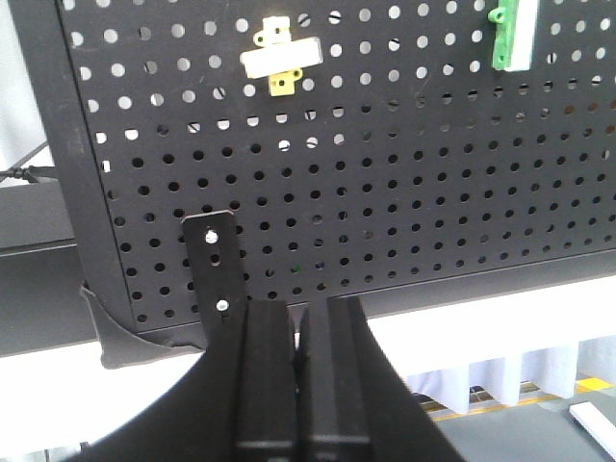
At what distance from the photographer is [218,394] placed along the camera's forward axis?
2.79 inches

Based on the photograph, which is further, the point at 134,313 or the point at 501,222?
the point at 501,222

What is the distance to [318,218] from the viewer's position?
28.7 centimetres

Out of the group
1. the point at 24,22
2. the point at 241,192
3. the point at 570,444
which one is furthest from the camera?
the point at 570,444

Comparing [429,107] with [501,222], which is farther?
[501,222]

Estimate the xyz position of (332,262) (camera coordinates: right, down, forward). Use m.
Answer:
(0.022, 0.033, 0.297)

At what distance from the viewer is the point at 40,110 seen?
0.23 metres

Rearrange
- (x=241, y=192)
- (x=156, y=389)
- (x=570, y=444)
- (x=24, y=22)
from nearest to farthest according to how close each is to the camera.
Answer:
(x=24, y=22)
(x=241, y=192)
(x=156, y=389)
(x=570, y=444)

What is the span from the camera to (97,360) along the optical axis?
305mm

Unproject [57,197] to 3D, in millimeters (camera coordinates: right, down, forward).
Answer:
(-152, -8, 304)

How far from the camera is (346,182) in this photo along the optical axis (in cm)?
27.8

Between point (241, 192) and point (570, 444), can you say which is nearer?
point (241, 192)

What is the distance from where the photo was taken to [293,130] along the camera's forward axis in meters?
0.26

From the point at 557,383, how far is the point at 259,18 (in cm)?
141.8

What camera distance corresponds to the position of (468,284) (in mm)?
324

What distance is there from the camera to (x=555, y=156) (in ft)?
0.98

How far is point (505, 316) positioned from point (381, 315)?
0.09 metres

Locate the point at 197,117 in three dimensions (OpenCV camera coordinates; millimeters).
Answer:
(-52, -48, 250)

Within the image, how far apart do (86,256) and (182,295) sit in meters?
0.06

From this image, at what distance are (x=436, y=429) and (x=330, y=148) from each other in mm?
213

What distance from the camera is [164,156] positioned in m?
0.25

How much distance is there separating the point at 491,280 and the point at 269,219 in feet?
0.53

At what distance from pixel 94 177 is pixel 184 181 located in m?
0.04
